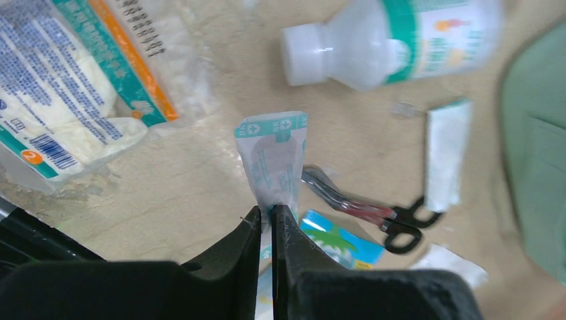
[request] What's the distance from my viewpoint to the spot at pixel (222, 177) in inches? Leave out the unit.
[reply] 7.9
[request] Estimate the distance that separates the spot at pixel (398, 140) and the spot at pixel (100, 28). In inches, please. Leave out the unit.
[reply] 7.6
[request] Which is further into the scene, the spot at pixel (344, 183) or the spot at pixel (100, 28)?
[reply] spot at pixel (344, 183)
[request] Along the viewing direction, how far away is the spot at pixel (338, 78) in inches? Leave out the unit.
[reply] 5.8
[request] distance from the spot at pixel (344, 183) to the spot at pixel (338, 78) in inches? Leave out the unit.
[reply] 3.7
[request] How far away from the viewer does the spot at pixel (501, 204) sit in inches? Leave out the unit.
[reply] 10.0
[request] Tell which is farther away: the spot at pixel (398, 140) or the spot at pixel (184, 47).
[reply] spot at pixel (398, 140)
